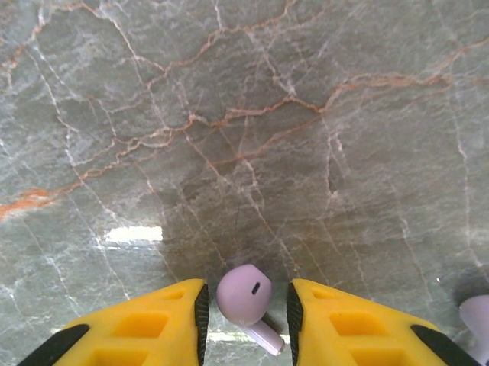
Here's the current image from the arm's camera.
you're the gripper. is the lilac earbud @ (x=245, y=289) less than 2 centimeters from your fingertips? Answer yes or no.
Yes.
